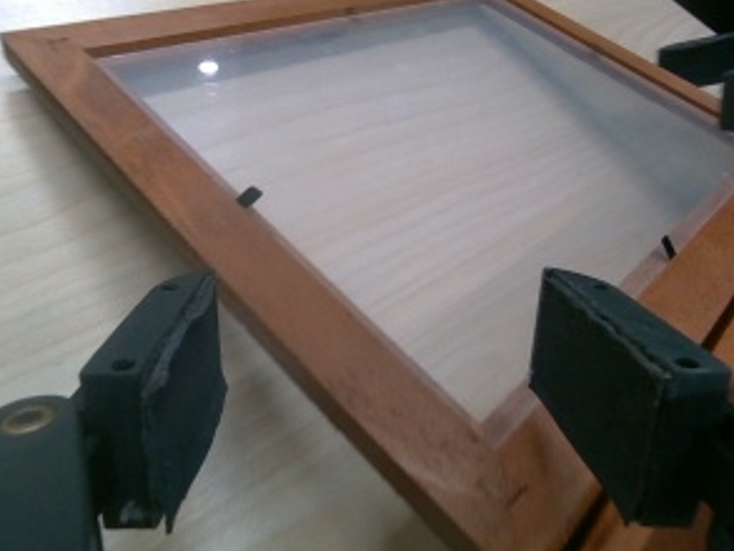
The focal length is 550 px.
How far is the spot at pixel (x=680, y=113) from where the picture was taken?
Estimated at 281 mm.
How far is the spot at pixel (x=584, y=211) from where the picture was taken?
Estimated at 232 mm.
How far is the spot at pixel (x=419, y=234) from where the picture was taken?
Estimated at 195 mm.
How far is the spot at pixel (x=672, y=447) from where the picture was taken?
Estimated at 72 mm.
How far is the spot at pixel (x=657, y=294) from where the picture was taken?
Estimated at 163 mm.
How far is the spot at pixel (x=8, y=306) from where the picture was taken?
Estimated at 126 mm.
